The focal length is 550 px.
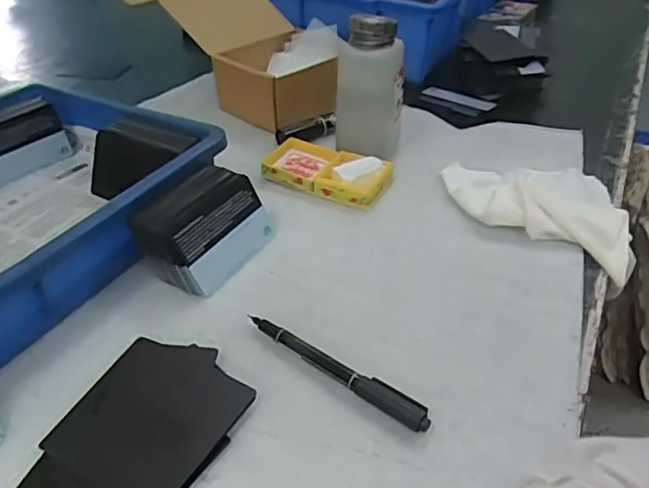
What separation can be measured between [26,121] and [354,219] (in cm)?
30.8

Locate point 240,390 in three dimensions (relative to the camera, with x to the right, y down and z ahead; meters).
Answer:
(-0.048, 0.084, 0.318)

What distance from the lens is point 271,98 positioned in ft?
1.780

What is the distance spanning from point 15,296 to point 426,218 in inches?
11.58

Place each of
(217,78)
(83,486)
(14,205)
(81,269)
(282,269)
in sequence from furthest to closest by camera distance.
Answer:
(217,78) → (14,205) → (282,269) → (81,269) → (83,486)

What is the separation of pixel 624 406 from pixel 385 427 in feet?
3.707

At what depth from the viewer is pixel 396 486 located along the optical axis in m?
0.282

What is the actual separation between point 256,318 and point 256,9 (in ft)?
1.434

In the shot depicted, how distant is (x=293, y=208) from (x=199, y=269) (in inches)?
4.49

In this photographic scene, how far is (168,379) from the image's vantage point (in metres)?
0.328

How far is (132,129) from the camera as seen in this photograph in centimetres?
46.2

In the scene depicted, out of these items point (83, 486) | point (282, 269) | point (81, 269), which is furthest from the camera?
point (282, 269)

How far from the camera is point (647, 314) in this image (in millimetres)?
1111

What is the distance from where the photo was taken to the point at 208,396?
318 millimetres

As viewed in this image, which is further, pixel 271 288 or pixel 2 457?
pixel 271 288

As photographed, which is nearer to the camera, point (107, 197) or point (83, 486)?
point (83, 486)

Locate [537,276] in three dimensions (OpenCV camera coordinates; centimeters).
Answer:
(15.3, 2.3, 39.7)

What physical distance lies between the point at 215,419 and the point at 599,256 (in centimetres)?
30.3

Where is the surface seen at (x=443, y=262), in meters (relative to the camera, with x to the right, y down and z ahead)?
(0.088, 0.014, 0.409)

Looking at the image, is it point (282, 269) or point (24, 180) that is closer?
point (282, 269)

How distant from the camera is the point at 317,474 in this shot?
28.8cm

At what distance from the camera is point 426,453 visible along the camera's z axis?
0.966 ft

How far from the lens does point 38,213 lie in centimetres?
45.7
